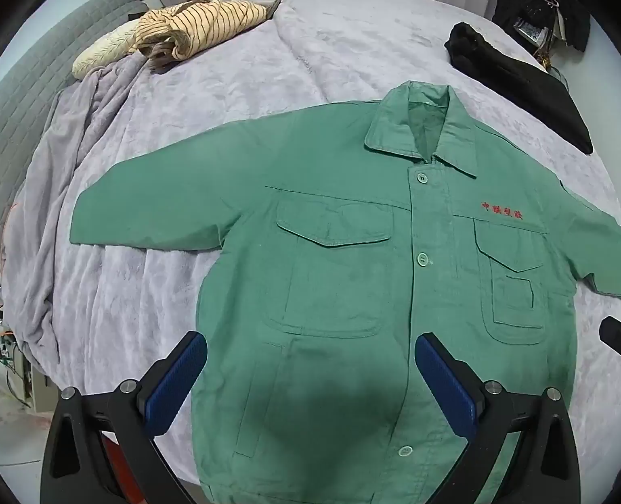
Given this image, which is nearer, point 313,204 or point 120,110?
point 313,204

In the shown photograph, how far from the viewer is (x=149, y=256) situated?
293 millimetres

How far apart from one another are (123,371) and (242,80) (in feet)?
1.753

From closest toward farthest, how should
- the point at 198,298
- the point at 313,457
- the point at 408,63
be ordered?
1. the point at 313,457
2. the point at 198,298
3. the point at 408,63

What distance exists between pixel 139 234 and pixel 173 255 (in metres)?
0.070

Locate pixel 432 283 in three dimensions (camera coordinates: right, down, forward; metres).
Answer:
(0.132, 0.033, 0.247)

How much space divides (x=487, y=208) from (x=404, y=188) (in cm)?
12.5

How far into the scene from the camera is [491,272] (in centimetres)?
24.5

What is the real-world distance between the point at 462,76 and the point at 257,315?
0.597 metres

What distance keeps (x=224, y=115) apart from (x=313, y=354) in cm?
39.6

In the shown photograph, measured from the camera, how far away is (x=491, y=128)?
305 mm

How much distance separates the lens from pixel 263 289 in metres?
0.256

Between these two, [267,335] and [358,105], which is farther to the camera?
[358,105]

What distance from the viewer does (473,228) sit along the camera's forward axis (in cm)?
26.6

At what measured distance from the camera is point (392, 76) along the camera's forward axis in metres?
0.367

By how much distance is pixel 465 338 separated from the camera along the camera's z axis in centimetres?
21.9

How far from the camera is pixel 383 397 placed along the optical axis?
0.205 m

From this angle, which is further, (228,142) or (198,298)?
(228,142)

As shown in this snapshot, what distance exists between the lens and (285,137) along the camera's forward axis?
326 mm

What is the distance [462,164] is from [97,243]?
0.590 meters

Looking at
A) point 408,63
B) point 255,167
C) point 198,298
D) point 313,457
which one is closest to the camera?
point 313,457

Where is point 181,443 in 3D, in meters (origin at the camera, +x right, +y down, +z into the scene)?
(-0.157, 0.232, 0.205)

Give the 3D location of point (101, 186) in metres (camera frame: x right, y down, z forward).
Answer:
(-0.403, -0.131, 0.343)
